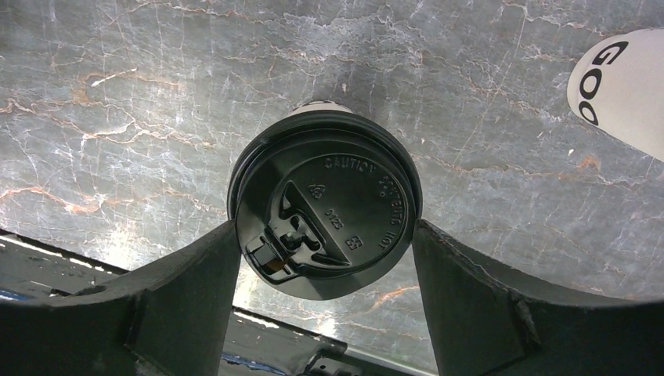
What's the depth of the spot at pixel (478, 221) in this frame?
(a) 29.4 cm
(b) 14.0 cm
a
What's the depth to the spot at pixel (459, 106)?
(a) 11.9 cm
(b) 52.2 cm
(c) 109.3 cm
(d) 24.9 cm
d
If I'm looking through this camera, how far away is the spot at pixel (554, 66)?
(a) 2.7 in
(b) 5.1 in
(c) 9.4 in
c
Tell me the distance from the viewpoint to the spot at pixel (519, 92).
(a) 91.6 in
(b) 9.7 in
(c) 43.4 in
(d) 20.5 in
b
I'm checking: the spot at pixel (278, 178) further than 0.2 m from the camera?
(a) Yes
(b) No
b
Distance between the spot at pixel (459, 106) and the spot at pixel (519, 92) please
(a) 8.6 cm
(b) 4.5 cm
b
